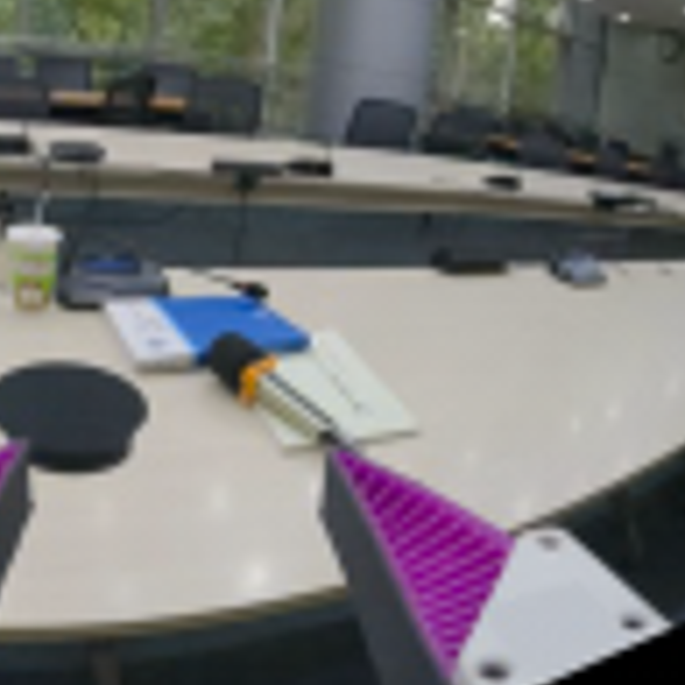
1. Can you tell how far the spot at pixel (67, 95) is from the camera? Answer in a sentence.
The range from the camera to the spot at pixel (67, 95) is 3.61 m.
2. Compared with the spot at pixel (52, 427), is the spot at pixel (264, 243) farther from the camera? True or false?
true
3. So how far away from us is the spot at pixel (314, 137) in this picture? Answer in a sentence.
The spot at pixel (314, 137) is at a depth of 4.74 m.
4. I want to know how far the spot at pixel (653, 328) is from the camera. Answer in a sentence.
The distance between the lens and the spot at pixel (653, 328) is 1.51 m.
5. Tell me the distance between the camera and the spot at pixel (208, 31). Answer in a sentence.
Looking through the camera, the spot at pixel (208, 31) is about 5.37 m away.
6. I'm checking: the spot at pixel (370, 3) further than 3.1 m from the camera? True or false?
true
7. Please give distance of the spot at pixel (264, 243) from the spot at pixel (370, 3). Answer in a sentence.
As the crow flies, the spot at pixel (264, 243) to the spot at pixel (370, 3) is 2.09 m.
